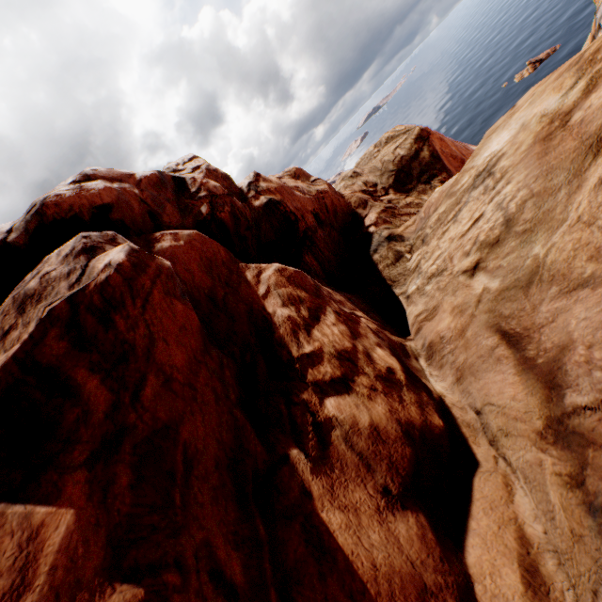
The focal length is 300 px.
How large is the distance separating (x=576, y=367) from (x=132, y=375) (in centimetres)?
699

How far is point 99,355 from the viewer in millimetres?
4680

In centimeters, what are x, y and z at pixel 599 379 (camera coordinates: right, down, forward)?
(431, 113, 435)

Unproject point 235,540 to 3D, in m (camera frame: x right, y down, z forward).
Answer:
(-0.90, 3.30, 4.15)

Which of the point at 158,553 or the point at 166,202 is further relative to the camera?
the point at 166,202

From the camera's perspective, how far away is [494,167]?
902 centimetres

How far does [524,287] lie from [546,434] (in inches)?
122

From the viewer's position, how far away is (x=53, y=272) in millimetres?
5668

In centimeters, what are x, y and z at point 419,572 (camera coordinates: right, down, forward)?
(170, 390, 432)

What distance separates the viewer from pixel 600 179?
18.6 ft

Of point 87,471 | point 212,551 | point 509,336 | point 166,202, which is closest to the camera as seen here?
point 87,471

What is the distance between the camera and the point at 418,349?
9.39 m

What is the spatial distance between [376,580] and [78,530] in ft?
12.3

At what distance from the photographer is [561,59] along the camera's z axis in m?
72.8

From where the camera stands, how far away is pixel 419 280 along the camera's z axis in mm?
10883

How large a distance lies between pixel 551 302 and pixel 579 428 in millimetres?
2329

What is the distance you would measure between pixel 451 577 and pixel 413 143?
2095 cm

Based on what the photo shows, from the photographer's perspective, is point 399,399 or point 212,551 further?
point 399,399

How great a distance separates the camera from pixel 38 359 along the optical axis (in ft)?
13.6

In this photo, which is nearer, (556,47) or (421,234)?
(421,234)

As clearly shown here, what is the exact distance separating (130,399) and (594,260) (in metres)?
7.98

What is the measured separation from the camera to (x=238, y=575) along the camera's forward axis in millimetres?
3830

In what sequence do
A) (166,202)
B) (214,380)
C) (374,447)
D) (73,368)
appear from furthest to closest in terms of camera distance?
(166,202), (214,380), (374,447), (73,368)
